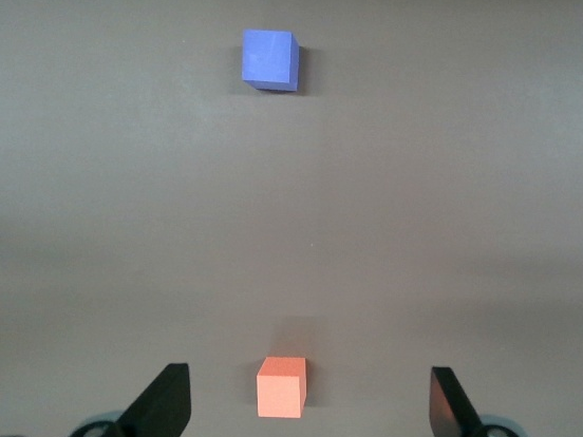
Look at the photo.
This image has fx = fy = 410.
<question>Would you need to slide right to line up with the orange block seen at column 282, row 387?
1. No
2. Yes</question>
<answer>1</answer>
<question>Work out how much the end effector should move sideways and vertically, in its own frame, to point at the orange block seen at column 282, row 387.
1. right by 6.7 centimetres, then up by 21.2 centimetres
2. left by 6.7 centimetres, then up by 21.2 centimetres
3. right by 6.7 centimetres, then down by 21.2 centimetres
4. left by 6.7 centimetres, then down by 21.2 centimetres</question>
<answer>4</answer>
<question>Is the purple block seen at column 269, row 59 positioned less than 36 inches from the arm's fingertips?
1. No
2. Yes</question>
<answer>2</answer>
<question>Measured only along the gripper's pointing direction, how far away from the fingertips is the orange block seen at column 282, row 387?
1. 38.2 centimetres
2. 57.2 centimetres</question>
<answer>1</answer>
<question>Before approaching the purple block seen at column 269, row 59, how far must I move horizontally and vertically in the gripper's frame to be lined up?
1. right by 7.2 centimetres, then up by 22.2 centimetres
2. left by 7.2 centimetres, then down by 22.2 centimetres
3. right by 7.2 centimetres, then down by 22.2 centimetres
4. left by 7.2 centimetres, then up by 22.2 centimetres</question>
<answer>4</answer>
